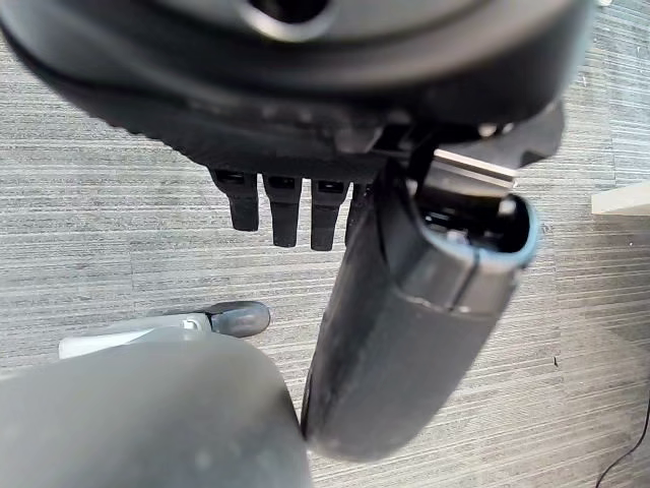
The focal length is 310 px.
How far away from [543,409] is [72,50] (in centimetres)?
98.9

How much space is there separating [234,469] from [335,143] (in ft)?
0.28

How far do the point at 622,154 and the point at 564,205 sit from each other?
0.894ft

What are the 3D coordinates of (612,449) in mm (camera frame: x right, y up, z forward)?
(731, -519, 811)

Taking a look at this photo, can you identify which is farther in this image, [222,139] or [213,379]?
[213,379]

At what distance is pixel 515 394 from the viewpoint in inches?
29.30

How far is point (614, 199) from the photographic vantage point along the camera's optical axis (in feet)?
2.65

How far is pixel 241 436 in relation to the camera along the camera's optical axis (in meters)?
0.09

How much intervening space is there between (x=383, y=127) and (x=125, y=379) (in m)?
0.13

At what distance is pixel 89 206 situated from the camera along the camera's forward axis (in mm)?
541

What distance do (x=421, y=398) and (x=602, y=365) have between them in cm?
104.1

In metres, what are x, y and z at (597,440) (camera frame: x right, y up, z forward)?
(0.676, -0.484, 0.799)

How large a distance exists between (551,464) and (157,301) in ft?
3.23

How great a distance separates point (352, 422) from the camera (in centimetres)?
7.3

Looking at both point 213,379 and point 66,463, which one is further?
point 213,379

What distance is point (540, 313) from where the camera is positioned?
0.77 meters

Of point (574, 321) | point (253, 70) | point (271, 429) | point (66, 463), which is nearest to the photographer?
point (253, 70)

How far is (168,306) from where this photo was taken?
56.3 centimetres

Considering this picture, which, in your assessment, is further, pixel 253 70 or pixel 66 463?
pixel 66 463

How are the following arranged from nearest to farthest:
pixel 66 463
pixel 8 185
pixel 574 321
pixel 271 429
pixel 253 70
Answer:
1. pixel 253 70
2. pixel 66 463
3. pixel 271 429
4. pixel 8 185
5. pixel 574 321

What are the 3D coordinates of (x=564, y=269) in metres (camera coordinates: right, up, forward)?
(0.579, -0.036, 0.795)

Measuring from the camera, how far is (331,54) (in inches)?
1.70

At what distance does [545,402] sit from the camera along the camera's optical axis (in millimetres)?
764
